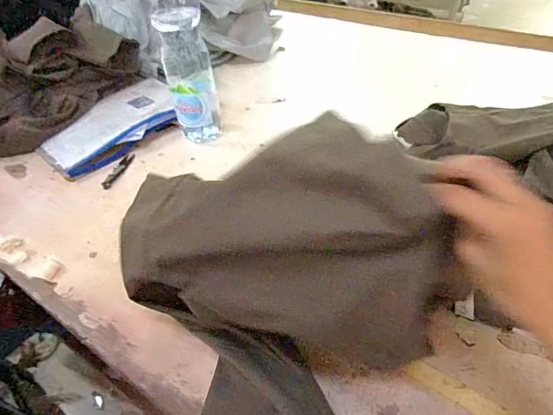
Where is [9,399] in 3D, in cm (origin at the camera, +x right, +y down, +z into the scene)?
(-73.3, 52.6, 108.1)

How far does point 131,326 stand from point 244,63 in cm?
80.0

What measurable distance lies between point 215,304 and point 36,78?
74.7 centimetres

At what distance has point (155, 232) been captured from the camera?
1.183 feet

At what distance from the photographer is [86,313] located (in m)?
0.51

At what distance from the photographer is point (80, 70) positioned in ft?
2.92

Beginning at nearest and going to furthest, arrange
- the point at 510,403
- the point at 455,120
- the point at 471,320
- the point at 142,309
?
the point at 510,403 < the point at 471,320 < the point at 142,309 < the point at 455,120

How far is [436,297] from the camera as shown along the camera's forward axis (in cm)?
45.2

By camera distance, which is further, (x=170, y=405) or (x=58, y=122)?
(x=58, y=122)

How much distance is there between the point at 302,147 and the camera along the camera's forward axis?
288 millimetres

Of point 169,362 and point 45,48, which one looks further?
point 45,48

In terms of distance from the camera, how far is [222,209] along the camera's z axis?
0.33m

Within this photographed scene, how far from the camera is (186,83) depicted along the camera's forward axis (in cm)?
69.3

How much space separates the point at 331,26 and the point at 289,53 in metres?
0.34

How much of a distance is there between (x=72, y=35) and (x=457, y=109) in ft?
2.80

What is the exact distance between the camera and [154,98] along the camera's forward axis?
86.9 cm

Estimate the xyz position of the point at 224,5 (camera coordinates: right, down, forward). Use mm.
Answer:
(-133, -524, 1004)

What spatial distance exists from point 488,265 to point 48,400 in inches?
49.85

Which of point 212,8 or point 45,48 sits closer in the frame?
point 45,48

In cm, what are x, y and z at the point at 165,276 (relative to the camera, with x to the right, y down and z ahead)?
(-10.8, 6.8, 37.9)

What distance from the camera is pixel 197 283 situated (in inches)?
14.62

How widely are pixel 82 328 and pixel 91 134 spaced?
17.06 inches

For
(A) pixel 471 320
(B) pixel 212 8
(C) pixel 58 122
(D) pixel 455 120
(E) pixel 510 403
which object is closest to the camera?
(E) pixel 510 403
